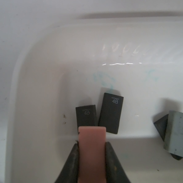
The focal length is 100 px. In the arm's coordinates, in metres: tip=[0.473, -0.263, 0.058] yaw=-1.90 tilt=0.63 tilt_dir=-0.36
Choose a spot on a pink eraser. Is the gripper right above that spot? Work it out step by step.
Pink eraser: pixel (92, 137)
Spot straight below the gripper: (90, 147)
Error right in the image: about 0.002 m
Error up in the image: about 0.010 m
Image right, in the arm's axes = (cos(yaw), sin(yaw)) = (cos(-1.90), sin(-1.90)) = (-0.323, -0.946)
Image up, in the arm's axes = (-sin(yaw), cos(yaw)) = (0.946, -0.323)
Move = error right * image right + error up * image up = 0.002 * (-0.323, -0.946) + 0.010 * (0.946, -0.323) = (0.009, -0.005) m
Target = tip + move = (0.473, -0.263) + (0.009, -0.005) = (0.482, -0.268) m
Length of the move = sqrt(0.009^2 + (-0.005)^2) = 0.010 m
Lined up (within 0.02 m)? 0.010 < 0.02, so yes
